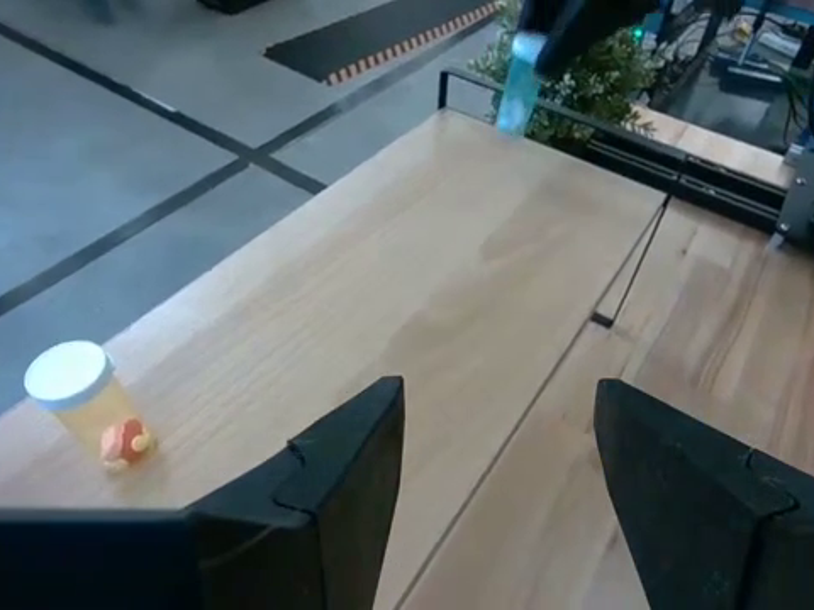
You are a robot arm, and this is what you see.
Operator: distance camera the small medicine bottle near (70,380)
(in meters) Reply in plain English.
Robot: The small medicine bottle near (70,380) has a depth from the camera of 0.198 meters.
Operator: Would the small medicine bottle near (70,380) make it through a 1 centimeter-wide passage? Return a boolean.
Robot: False
